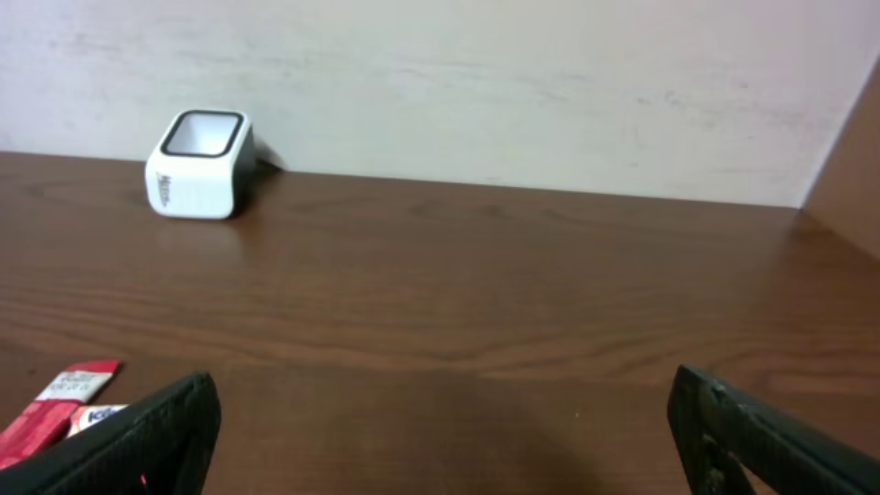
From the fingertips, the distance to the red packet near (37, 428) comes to 27.9 cm.
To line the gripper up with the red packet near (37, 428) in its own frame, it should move 22.4 cm to the left and 12.5 cm down.
